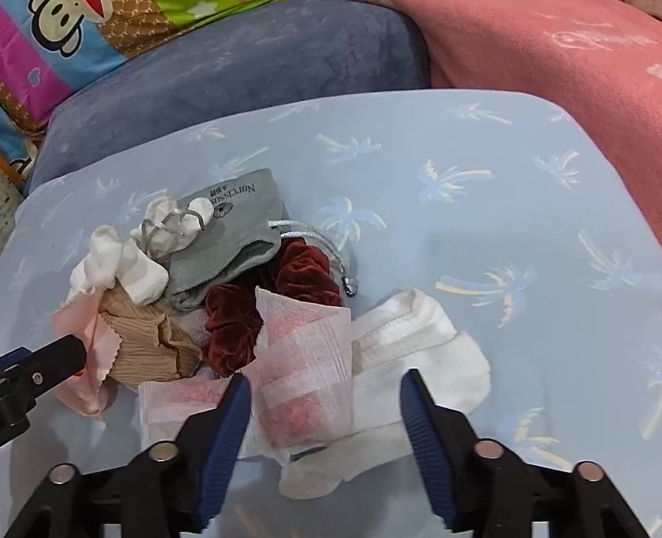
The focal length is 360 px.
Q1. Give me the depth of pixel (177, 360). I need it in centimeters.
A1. about 16.3 cm

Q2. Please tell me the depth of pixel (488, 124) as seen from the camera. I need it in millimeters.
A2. about 263 mm

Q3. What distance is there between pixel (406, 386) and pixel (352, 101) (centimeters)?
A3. about 27.9 cm

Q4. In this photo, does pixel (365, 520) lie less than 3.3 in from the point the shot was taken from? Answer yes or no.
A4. no

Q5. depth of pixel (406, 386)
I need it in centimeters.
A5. about 10.7 cm

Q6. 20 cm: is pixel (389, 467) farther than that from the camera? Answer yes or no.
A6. no

